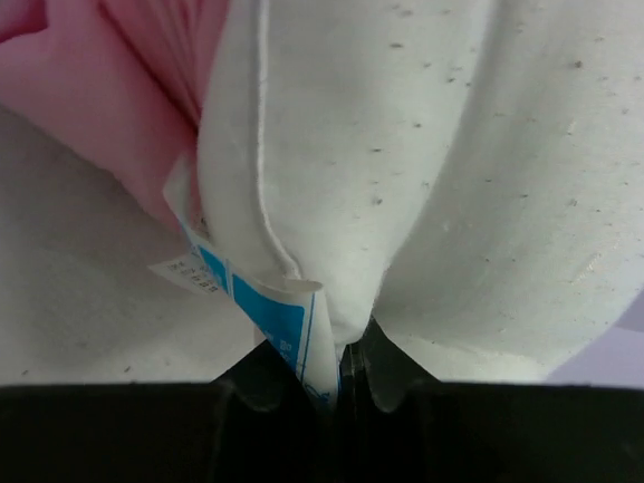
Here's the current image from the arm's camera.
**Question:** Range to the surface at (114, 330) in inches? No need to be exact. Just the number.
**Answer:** 7

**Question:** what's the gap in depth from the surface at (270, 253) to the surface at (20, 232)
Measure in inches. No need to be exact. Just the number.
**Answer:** 2

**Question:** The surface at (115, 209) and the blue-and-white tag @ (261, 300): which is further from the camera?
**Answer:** surface at (115, 209)

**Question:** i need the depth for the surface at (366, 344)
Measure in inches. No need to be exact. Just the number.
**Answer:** 4

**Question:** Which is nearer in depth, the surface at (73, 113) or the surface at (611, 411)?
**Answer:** surface at (611, 411)

